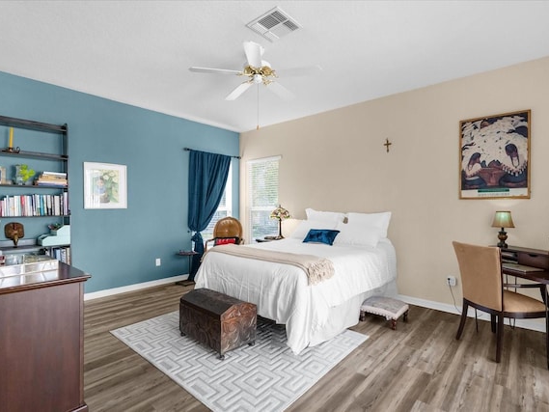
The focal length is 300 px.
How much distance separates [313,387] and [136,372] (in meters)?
1.37

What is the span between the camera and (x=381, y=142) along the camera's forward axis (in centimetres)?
419

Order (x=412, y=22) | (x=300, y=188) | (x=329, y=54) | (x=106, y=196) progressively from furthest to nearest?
(x=300, y=188), (x=106, y=196), (x=329, y=54), (x=412, y=22)

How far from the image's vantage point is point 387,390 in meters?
2.09

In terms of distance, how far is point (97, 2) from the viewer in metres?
2.31

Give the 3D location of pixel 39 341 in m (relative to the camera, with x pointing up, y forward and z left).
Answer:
(-0.74, 1.69, 1.28)

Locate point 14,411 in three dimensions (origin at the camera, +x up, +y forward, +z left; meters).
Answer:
(-1.08, 1.63, 1.35)

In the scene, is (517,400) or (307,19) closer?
(517,400)

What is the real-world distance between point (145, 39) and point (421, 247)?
3851 mm

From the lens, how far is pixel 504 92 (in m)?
3.20

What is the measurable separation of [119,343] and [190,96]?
3127mm

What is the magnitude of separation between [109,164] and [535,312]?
16.8 feet

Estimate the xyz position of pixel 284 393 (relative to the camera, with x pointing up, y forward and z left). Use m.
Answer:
(-1.31, 2.09, -0.07)

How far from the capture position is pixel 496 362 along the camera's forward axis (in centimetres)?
239

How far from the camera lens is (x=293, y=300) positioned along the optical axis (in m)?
2.58

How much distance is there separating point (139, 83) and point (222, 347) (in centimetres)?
324

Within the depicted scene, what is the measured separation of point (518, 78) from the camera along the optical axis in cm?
310

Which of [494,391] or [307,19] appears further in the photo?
[307,19]

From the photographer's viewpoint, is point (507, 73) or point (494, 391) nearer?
point (494, 391)

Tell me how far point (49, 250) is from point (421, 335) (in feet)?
14.2

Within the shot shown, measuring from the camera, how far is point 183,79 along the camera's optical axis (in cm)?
366

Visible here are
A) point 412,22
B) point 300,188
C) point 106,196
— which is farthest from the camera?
point 300,188

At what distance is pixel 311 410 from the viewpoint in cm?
191
